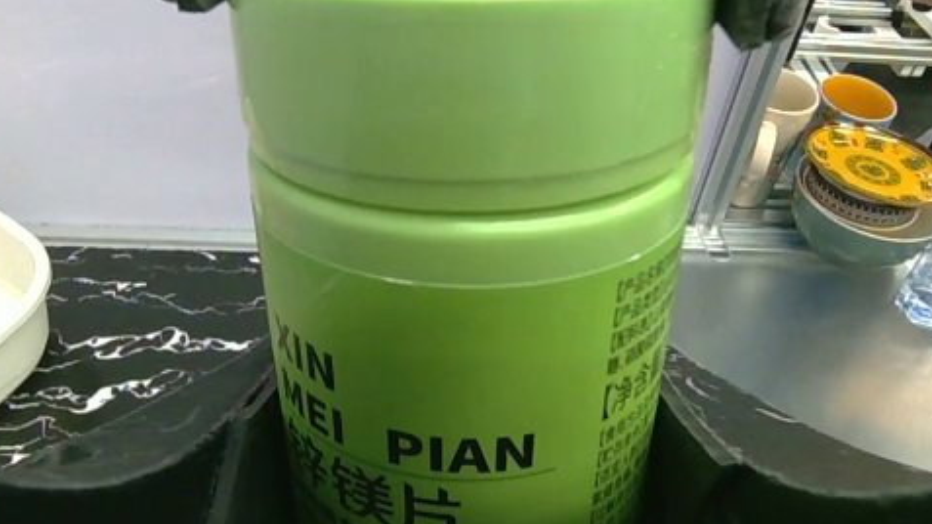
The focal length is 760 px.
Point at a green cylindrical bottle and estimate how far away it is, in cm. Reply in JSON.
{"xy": [471, 96], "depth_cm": 6.3}
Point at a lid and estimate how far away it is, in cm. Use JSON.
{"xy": [876, 165], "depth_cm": 77.9}
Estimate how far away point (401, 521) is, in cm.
8.6
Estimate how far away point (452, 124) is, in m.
0.064
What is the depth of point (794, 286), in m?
0.780
